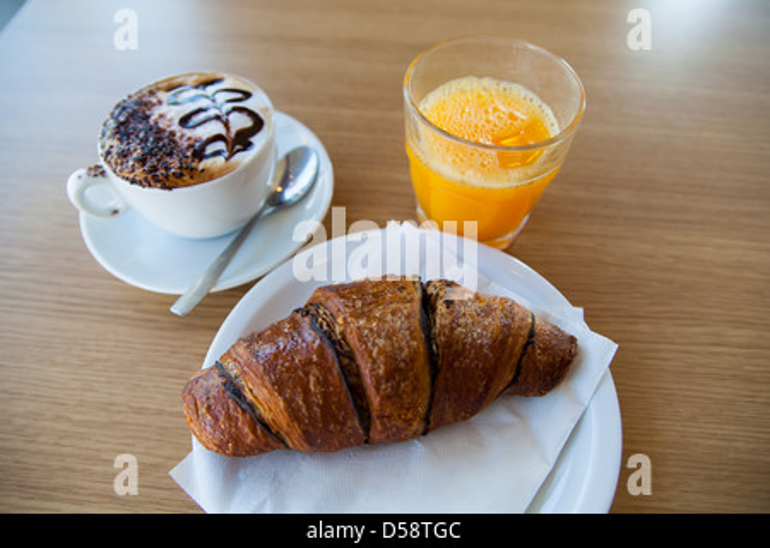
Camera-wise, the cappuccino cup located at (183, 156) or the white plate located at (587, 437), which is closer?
The white plate

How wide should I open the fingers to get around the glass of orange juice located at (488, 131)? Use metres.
0.090 m

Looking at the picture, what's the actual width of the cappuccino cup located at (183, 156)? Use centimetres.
8.7 cm

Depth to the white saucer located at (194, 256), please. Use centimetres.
33.8 cm

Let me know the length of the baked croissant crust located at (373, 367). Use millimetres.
168 mm

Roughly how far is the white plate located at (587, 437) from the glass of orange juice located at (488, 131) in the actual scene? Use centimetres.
16.4 cm

